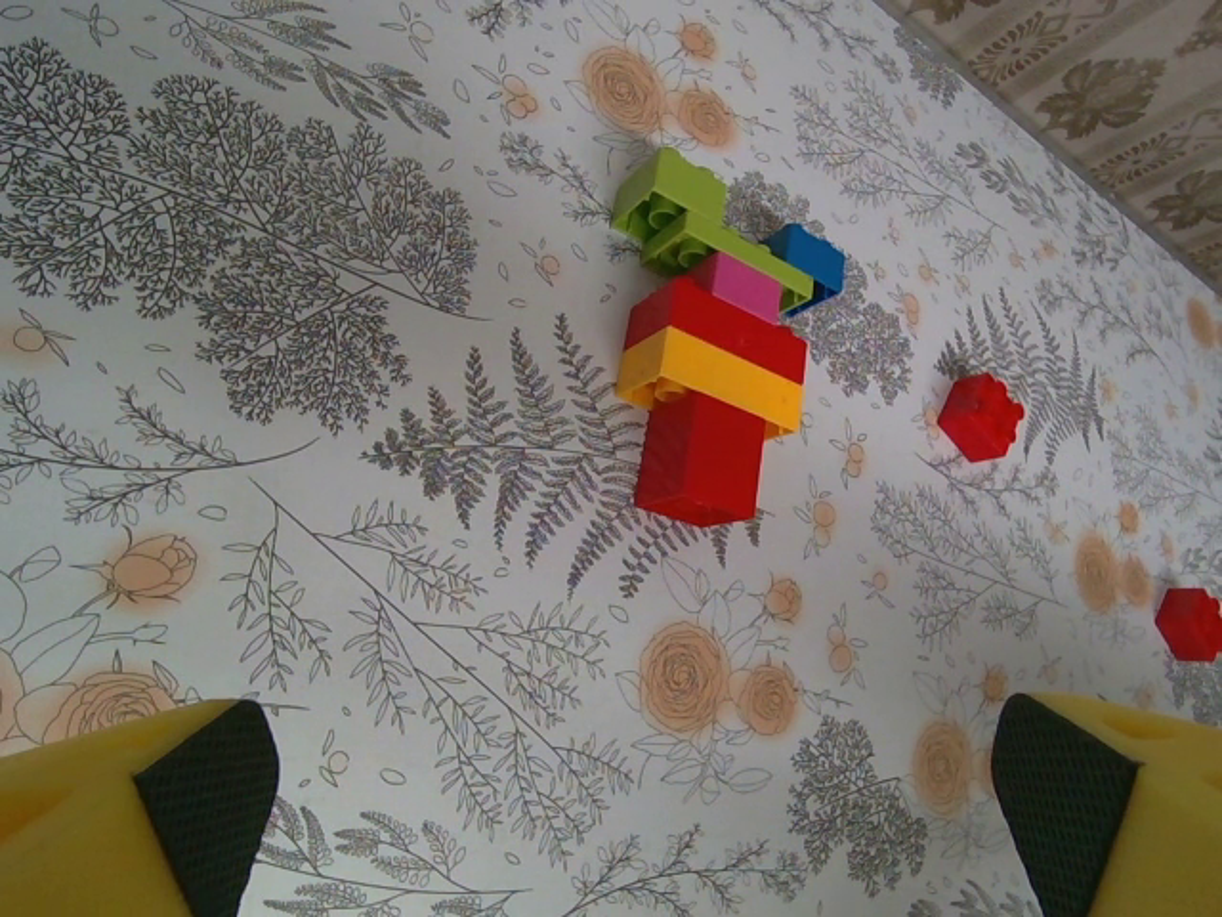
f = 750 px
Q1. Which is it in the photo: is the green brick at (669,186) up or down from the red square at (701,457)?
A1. up

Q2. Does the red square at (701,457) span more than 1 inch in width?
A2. yes

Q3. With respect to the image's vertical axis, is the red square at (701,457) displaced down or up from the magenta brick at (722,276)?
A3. down

